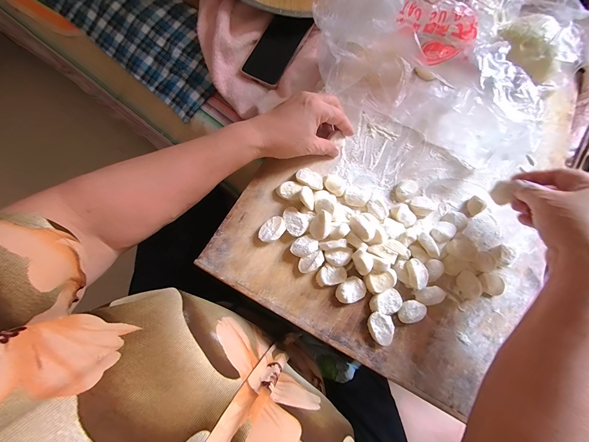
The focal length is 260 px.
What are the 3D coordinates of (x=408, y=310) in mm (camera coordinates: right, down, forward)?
(126, 99, 288)

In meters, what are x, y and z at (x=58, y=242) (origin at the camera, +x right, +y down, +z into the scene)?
(-0.186, 0.017, 0.206)

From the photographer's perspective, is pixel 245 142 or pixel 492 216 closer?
pixel 245 142

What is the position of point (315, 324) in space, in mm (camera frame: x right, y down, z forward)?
(23, 115, 290)

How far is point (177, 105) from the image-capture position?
1.617 ft

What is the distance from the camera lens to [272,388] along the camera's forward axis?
0.24 m

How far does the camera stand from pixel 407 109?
1.292ft

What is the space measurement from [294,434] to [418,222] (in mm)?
257

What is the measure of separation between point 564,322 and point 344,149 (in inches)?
11.02

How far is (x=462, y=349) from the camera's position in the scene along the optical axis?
11.68 inches

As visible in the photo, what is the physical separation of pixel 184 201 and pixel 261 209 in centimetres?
9.1

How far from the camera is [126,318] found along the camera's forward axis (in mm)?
215

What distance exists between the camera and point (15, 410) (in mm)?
128

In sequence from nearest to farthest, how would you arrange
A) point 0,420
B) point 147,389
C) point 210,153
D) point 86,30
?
point 0,420
point 147,389
point 210,153
point 86,30

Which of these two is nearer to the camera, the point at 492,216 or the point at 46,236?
the point at 46,236

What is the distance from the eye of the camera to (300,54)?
45.8 cm

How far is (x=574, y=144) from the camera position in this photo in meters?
0.43

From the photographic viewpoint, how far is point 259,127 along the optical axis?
0.942 ft

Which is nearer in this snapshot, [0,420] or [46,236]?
[0,420]

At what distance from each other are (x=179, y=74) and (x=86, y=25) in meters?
0.25

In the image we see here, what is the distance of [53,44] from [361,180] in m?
0.74

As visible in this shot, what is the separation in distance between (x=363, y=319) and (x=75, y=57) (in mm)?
786

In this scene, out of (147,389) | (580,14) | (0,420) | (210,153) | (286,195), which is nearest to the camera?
(0,420)
